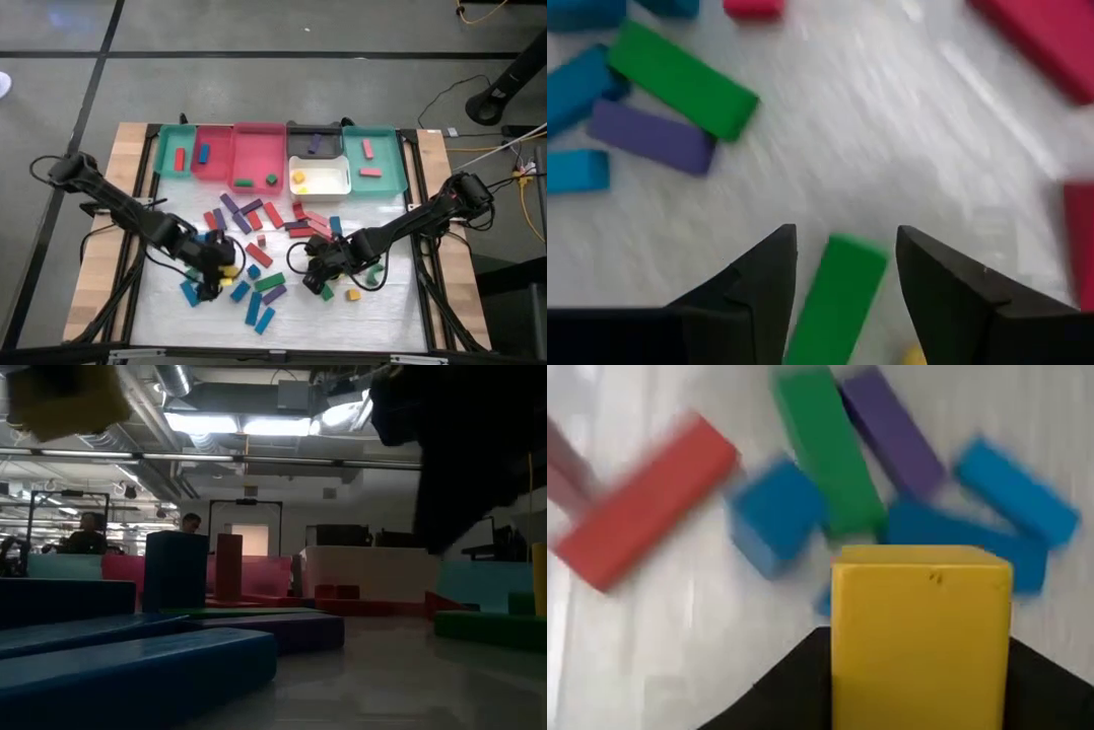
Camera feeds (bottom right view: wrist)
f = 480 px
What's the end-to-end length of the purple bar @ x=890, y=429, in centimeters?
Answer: Roughly 7.8 cm
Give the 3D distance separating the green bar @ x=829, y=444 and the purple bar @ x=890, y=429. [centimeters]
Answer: Roughly 3.5 cm
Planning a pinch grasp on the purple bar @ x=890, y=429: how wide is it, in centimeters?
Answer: Roughly 2.7 cm
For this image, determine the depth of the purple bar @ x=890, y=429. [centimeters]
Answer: Roughly 25.1 cm
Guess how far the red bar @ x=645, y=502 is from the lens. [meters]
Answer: Roughly 0.214 m
